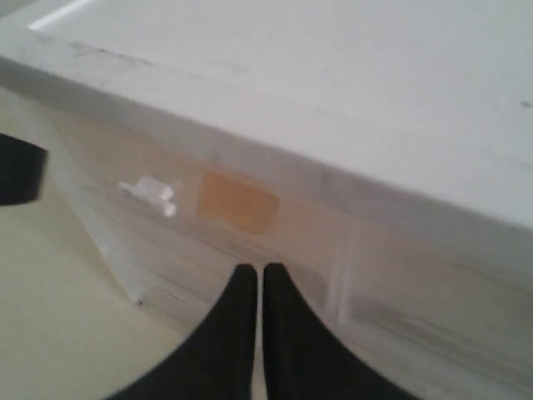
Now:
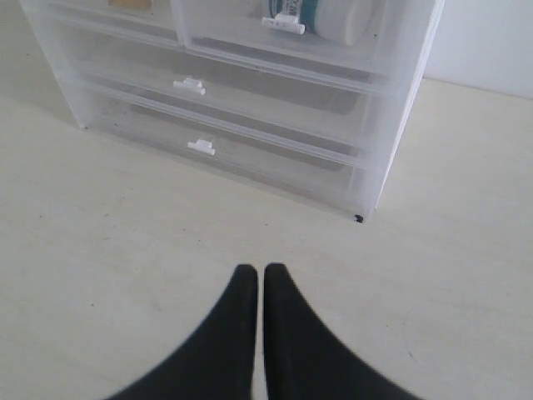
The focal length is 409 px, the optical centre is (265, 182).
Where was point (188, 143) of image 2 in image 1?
hidden
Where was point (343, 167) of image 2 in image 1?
out of view
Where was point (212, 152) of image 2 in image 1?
hidden
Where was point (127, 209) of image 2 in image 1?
out of view
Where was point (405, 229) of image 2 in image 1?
out of view
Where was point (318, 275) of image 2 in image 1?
out of view
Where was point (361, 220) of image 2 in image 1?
out of view
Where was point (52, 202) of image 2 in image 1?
out of view
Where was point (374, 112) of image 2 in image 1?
out of view
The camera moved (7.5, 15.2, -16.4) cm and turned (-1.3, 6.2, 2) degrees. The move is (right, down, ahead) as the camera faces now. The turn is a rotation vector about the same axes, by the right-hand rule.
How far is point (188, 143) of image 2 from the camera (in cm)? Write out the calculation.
In image 1: hidden, so can't triangulate
Estimated depth ≈ 45.4 cm
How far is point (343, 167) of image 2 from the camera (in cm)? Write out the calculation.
In image 1: out of view, so can't triangulate
Estimated depth ≈ 38.9 cm
